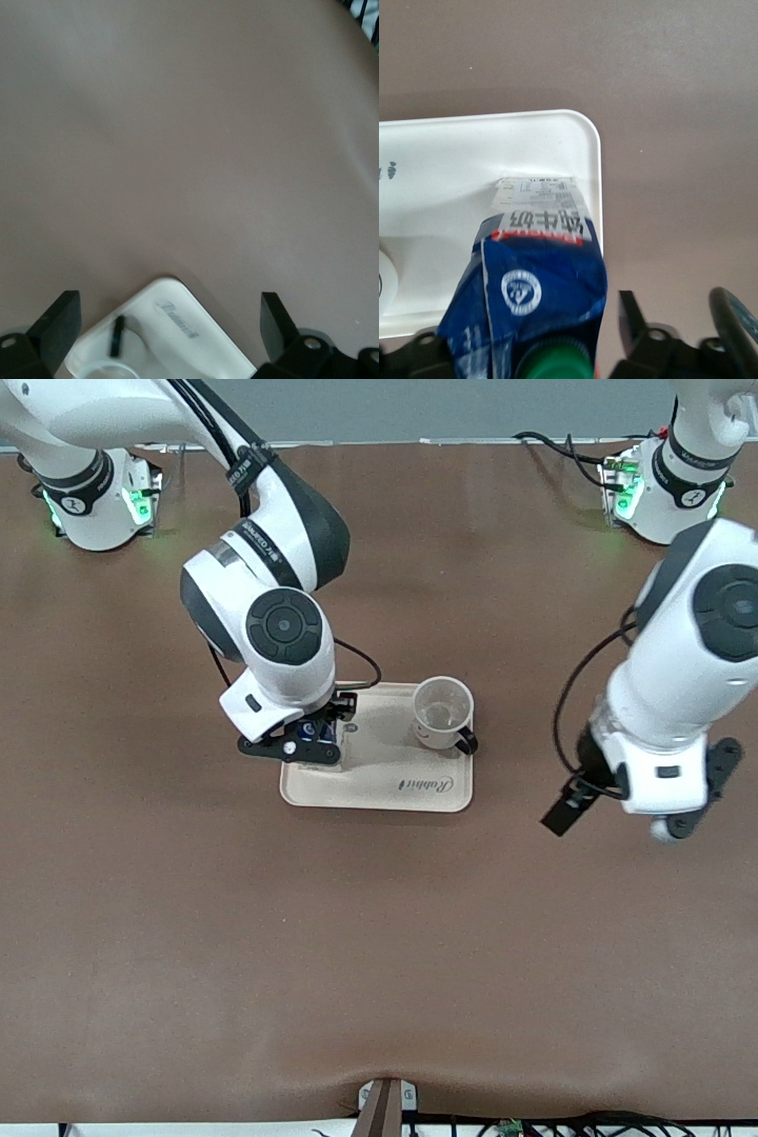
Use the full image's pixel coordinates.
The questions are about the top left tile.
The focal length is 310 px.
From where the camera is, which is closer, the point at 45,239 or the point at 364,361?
the point at 364,361

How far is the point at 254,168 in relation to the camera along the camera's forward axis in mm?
454

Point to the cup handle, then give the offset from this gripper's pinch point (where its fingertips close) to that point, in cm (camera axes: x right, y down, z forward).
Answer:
(117,335), offset (-8.4, 13.0, 23.8)

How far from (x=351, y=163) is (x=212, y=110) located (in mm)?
229

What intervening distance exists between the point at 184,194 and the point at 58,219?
0.607 feet

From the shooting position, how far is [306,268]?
48.5 centimetres

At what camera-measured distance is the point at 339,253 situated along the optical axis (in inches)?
19.16

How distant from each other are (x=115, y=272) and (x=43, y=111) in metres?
0.249

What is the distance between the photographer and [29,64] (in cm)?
40.4

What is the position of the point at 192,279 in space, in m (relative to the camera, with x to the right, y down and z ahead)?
(0.004, 0.138, 0.470)

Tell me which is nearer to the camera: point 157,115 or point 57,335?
point 57,335

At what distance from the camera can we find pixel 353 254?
19.26 inches

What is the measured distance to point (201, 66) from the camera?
16.76 inches

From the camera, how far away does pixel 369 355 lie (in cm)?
9.7

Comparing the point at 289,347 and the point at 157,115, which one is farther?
the point at 157,115

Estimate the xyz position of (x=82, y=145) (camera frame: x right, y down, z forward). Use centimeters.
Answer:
(-14.9, -6.1, 42.5)

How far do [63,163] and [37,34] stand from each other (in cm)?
17.1

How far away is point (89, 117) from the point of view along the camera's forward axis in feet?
1.382
